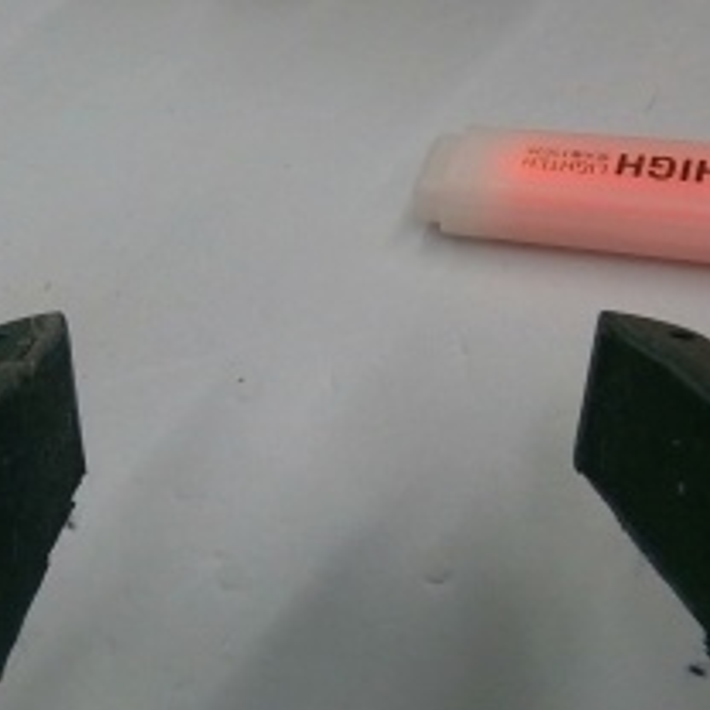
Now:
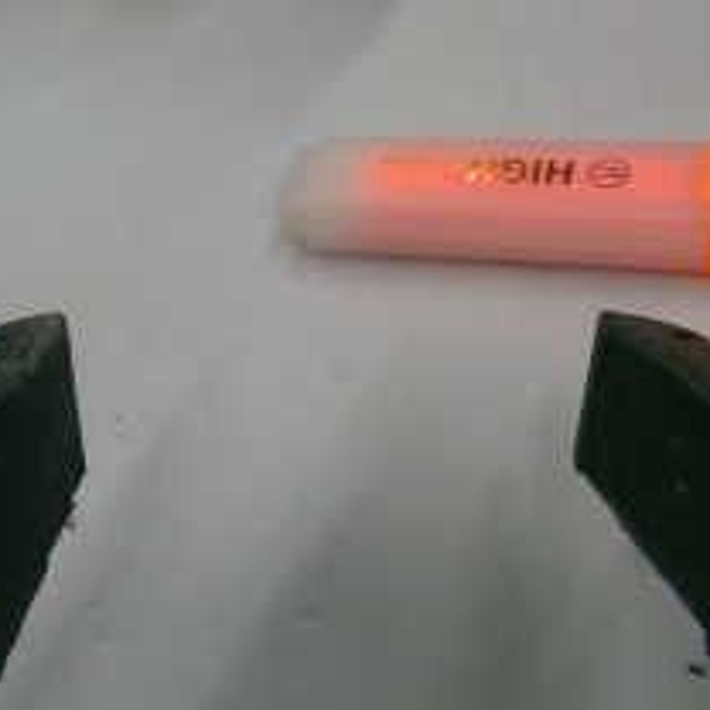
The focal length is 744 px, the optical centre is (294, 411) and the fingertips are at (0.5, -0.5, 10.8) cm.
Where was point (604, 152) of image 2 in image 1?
out of view
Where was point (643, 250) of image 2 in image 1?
out of view
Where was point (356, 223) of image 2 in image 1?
[493, 211]
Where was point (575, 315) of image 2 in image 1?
out of view
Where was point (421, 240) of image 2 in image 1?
[560, 231]
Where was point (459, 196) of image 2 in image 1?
[603, 190]
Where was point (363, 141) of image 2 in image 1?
[506, 132]
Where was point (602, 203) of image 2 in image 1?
out of view
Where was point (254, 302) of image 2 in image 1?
[381, 281]
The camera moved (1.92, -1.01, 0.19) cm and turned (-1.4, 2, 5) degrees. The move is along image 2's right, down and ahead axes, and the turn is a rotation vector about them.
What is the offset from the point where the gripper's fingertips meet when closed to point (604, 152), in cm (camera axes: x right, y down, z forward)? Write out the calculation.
In image 1: out of view, so can't triangulate
Depth ≈ 13.6 cm
Right of the camera = (x − centre x) × depth ÷ focal length = (604 − 294) × 13.6 ÷ 744 = 5.7 cm
Down from the camera = (y − centre y) × depth ÷ focal length = (152 − 411) × 13.6 ÷ 744 = -4.7 cm
From the fingertips = (right, down, depth) − fingertips = (5.7, -4.7, 13.6) − (0.5, -0.5, 10.8) = (5.2, -4.2, 2.8) cm
Between the fingers? no
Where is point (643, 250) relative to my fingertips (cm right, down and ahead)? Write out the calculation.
In image 1: out of view, so can't triangulate
Depth ≈ 13.1 cm
Right of the camera = (x − centre x) × depth ÷ focal length = (643 − 294) × 13.1 ÷ 744 = 6.1 cm
Down from the camera = (y − centre y) × depth ÷ focal length = (250 − 411) × 13.1 ÷ 744 = -2.8 cm
From the fingertips = (right, down, depth) − fingertips = (6.1, -2.8, 13.1) − (0.5, -0.5, 10.8) = (5.6, -2.3, 2.3) cm
Between the fingers? no
